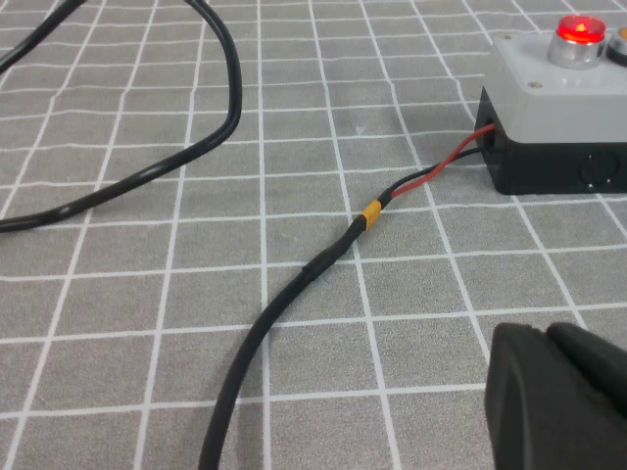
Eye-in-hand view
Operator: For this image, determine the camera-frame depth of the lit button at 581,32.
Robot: It's about 308 mm away.
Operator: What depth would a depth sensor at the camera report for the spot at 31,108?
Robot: Its depth is about 424 mm.
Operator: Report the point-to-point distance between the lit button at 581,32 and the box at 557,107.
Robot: Around 41 mm, point to point.
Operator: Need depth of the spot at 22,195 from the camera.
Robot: Roughly 350 mm.
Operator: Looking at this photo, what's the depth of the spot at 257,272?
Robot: Depth: 300 mm.
